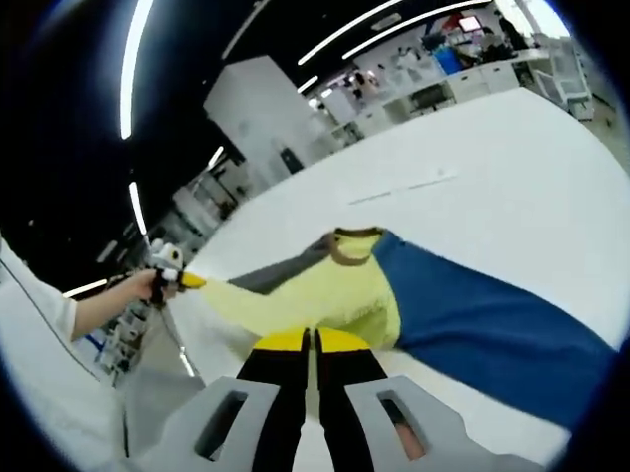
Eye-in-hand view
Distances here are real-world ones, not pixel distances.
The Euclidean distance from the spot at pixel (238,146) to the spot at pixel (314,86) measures 289 centimeters.
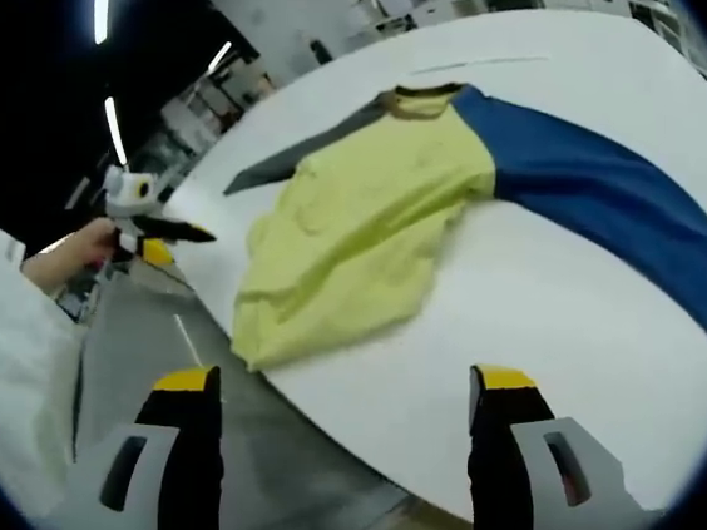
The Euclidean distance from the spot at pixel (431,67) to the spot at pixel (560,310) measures 52 centimeters.
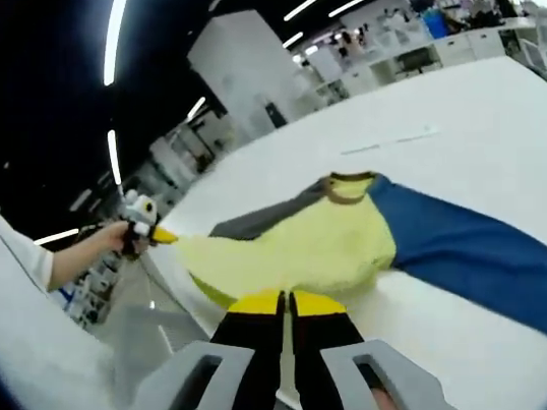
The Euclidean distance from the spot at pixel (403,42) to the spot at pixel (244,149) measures 198 centimeters.
